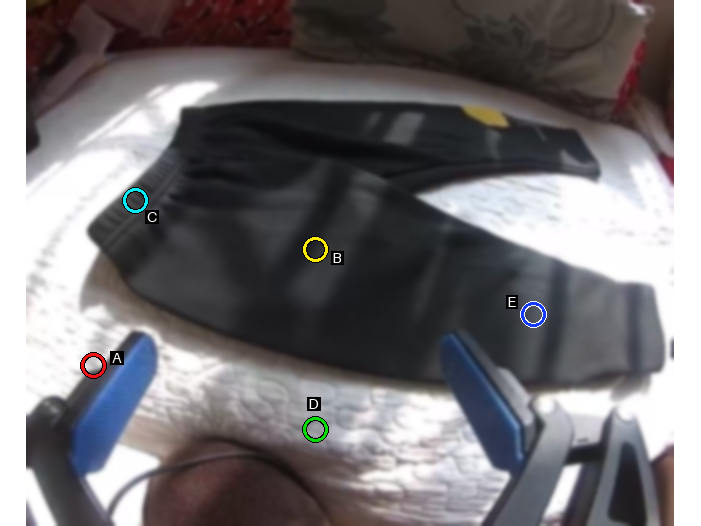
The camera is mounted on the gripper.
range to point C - 22 centimetres
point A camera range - 19 centimetres
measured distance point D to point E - 18 centimetres
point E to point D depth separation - 3 centimetres
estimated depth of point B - 23 centimetres
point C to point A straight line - 14 centimetres
